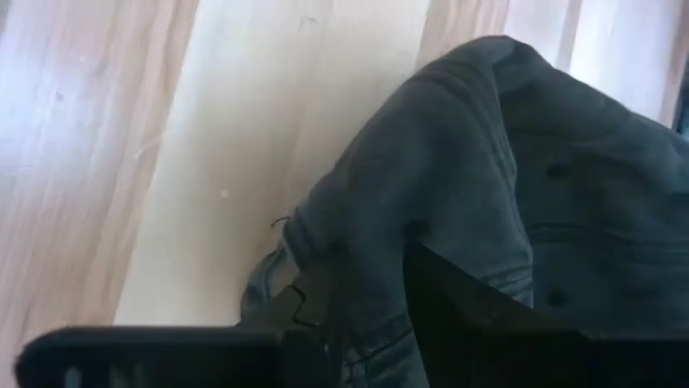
Tell me which way, left or right, the TCP should go for the grey cloth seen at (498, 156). -> I'd say right.
In gripper-forward terms, how far away is the grey cloth from the tips? -> Approx. 2.8 centimeters.
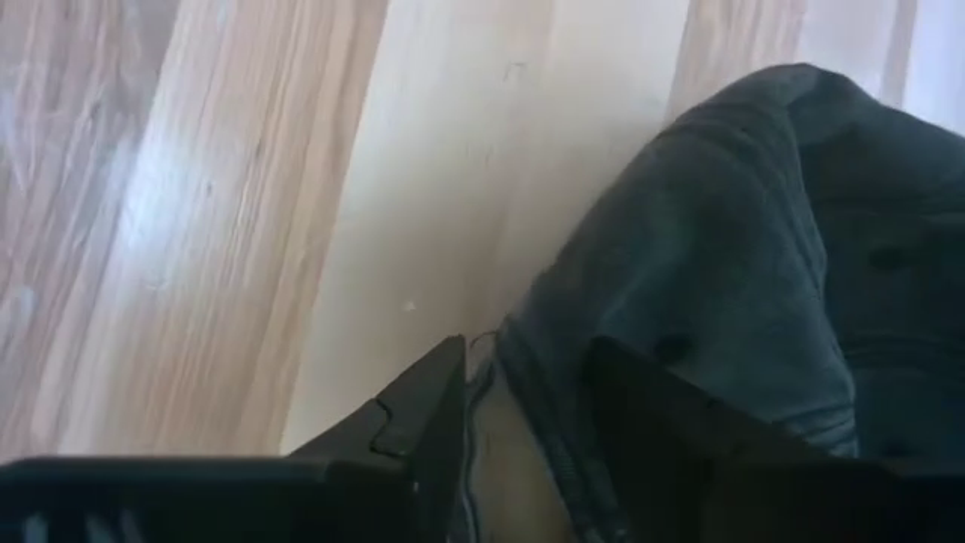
Tell me which way, left or right, the TCP should go for the grey cloth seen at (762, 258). -> I'd say right.
In gripper-forward terms, how far away is the grey cloth from the tips? -> Approx. 0.8 centimeters.
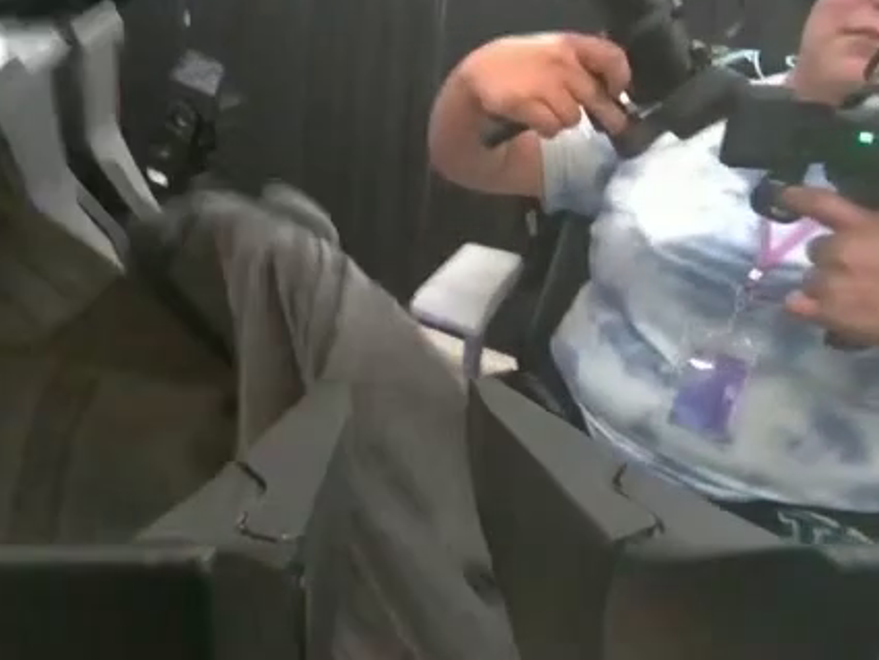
Tell me which way, left or right, the TCP should go for the grey cloth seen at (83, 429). -> I'd say left.
In gripper-forward terms, how far away is the grey cloth from the tips? -> Approx. 2.5 centimeters.
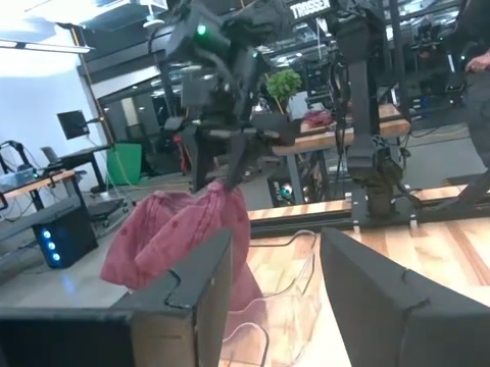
Tell me which way, left or right, the TCP should go for the fabric seen at (175, 219). -> I'd say left.
In gripper-forward terms, how far away is the fabric seen at (175, 219) from the tips? -> Approx. 27.4 centimeters.
